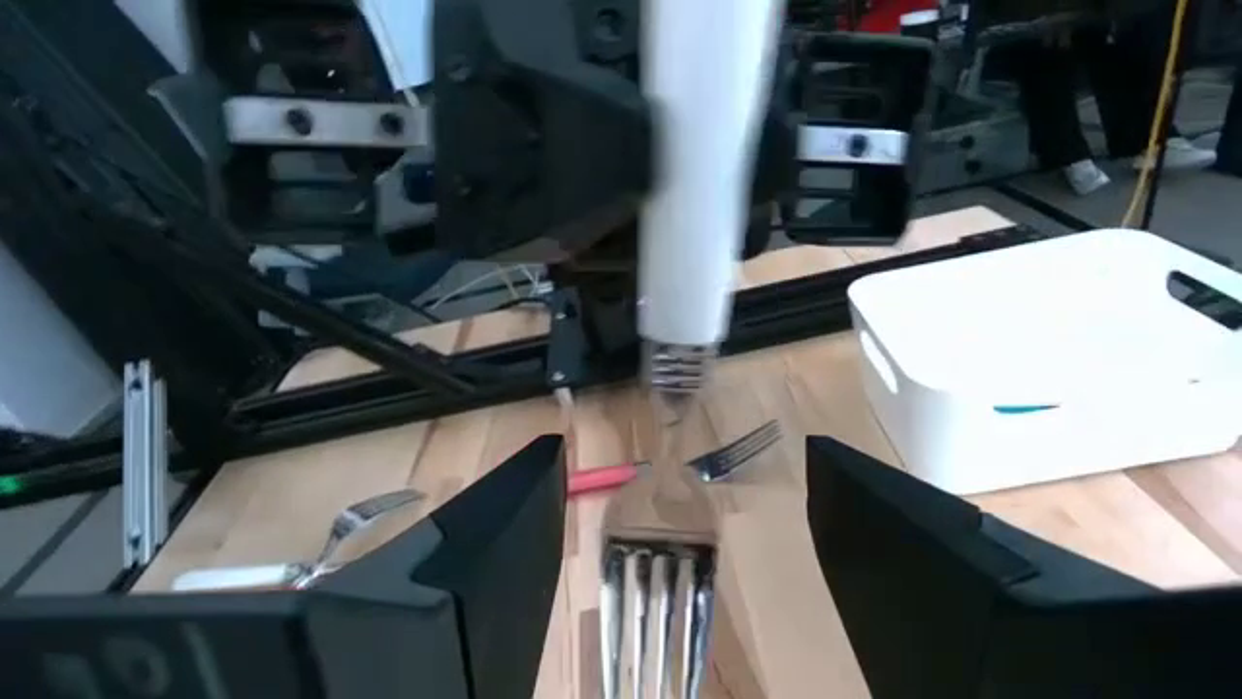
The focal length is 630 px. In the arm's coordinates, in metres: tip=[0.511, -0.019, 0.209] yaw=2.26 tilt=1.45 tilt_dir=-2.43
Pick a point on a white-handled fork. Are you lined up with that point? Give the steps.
White-handled fork: at (684, 214)
Where the gripper would land if lowered straight down: (693, 457)
Offset right in the image ≈ 0.005 m
Offset up in the image ≈ 0.005 m
Image right, in the arm's axes = (cos(yaw), sin(yaw)) = (cos(2.26), sin(2.26)) = (-0.636, 0.772)
Image up, in the arm's axes = (-sin(yaw), cos(yaw)) = (-0.772, -0.636)
Move = offset right × image right + offset up × image up = 0.005 × (-0.636, 0.772) + 0.005 × (-0.772, -0.636) = (-0.007, 0.001) m
Target = tip + move = (0.511, -0.019) + (-0.007, 0.001) = (0.504, -0.018) m
Length of the move = √((-0.007)² + 0.001²) = 0.007 m
Lined up (within 0.02 m)? 0.007 < 0.02, so yes
